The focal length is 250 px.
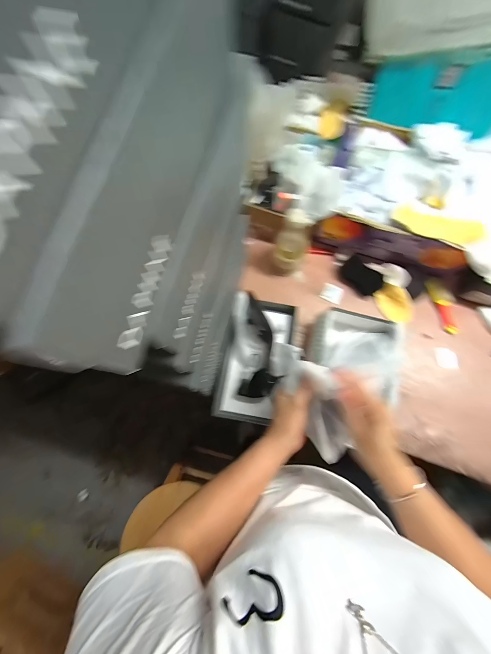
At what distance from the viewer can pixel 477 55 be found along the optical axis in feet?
1.695

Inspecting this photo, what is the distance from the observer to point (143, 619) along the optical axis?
18.7 cm

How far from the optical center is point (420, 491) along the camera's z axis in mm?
325

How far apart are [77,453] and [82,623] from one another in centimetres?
129.5

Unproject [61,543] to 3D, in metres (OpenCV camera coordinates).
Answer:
(-0.745, 0.880, 1.028)

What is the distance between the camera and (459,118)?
60.8 cm

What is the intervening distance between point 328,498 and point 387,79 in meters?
0.975

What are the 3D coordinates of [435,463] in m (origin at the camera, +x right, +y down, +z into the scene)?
(0.446, 0.319, 0.594)

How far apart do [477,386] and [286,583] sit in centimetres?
72.1

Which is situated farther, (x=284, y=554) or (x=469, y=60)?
(x=469, y=60)

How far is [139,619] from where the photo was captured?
7.43 inches

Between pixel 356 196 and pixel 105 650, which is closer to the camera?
pixel 105 650

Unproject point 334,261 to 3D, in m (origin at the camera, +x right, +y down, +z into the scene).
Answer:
(0.253, -0.188, 0.726)

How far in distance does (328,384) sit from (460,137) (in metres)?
0.744

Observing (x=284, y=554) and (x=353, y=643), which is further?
(x=284, y=554)

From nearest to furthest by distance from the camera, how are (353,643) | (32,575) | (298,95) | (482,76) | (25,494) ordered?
1. (353,643)
2. (482,76)
3. (298,95)
4. (32,575)
5. (25,494)

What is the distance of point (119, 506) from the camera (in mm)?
1133

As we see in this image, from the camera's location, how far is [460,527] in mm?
318

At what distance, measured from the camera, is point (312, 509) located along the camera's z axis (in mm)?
313

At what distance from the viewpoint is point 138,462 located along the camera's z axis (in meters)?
1.195

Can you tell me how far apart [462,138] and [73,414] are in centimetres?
184.6

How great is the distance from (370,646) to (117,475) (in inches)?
51.43

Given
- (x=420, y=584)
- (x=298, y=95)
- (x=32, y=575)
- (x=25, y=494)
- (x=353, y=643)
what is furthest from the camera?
(x=25, y=494)
